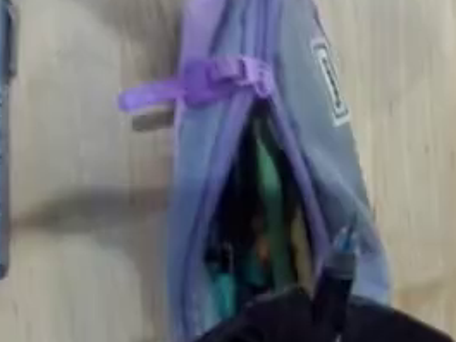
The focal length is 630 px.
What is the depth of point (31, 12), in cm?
30.9
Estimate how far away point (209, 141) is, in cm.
25.5
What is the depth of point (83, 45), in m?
0.318
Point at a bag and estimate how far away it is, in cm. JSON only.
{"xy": [252, 90], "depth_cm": 24.8}
